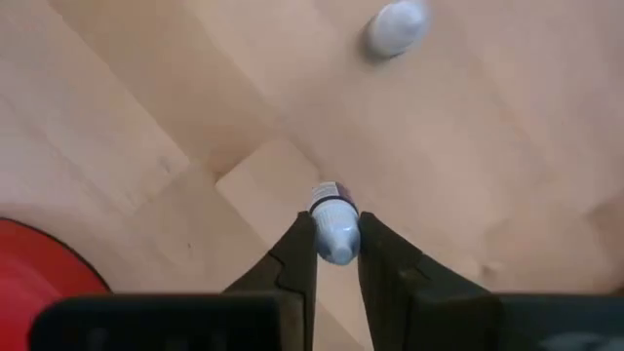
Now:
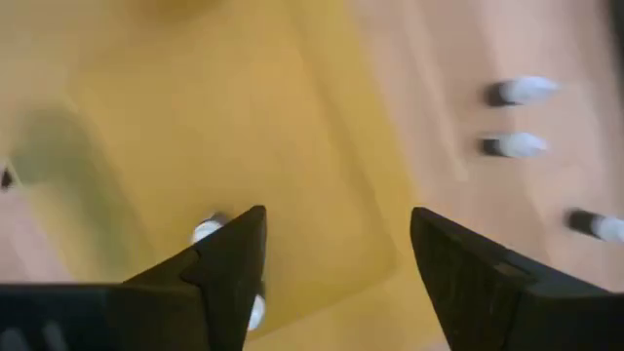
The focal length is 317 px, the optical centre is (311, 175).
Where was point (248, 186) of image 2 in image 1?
out of view
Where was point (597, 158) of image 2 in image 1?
out of view
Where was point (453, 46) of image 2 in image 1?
out of view
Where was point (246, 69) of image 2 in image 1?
out of view
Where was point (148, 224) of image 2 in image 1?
out of view
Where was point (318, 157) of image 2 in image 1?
out of view
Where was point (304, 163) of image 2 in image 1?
out of view
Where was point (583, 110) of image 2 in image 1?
out of view
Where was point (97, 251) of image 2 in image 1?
out of view
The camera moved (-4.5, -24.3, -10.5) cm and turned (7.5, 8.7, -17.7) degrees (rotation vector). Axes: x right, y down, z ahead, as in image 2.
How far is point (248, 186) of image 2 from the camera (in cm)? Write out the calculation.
Same point in image 1: out of view, so can't triangulate
Estimated depth ≈ 22.6 cm
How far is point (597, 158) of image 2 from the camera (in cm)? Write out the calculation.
Same point in image 1: out of view, so can't triangulate
Estimated depth ≈ 25.7 cm
